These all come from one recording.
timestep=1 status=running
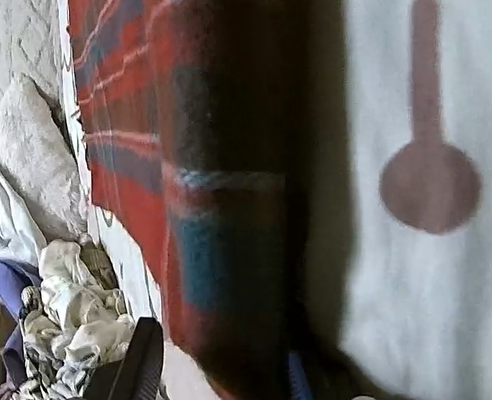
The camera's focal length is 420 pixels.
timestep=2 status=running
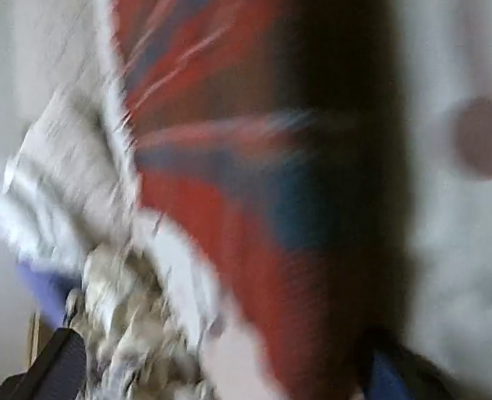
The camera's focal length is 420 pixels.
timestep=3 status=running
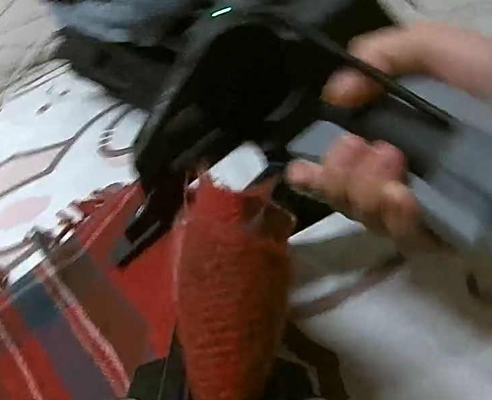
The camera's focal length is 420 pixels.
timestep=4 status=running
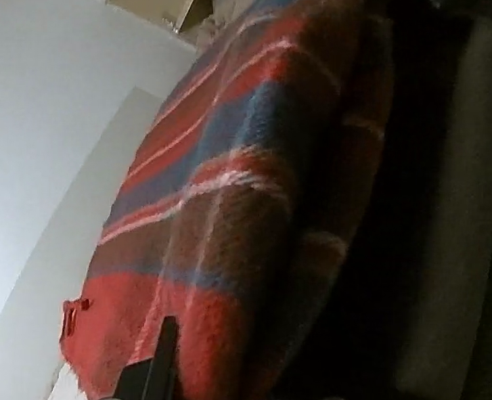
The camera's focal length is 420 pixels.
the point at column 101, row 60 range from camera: 1296 millimetres
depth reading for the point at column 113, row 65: 1309 millimetres
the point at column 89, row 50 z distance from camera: 1286 millimetres
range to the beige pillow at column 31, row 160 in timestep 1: 722 millimetres
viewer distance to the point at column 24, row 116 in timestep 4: 1136 millimetres
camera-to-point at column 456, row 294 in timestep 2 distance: 91 millimetres
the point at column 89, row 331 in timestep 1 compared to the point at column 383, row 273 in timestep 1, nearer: The point at column 383, row 273 in timestep 1
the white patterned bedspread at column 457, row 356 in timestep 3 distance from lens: 191 millimetres
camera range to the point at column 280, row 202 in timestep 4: 92 millimetres
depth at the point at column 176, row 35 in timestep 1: 92 millimetres
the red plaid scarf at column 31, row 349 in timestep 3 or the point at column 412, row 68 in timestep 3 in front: The point at column 412, row 68 in timestep 3
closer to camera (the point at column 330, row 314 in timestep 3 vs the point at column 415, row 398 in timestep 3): The point at column 415, row 398 in timestep 3
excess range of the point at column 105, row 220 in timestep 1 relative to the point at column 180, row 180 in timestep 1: 460 millimetres
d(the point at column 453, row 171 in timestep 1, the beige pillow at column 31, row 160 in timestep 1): 796 millimetres
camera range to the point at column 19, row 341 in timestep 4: 952 millimetres
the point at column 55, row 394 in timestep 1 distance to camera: 360 millimetres
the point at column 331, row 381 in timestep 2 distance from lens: 111 millimetres
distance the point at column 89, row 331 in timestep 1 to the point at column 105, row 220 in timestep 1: 189 millimetres
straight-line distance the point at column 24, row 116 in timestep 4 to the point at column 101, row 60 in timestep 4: 330 millimetres
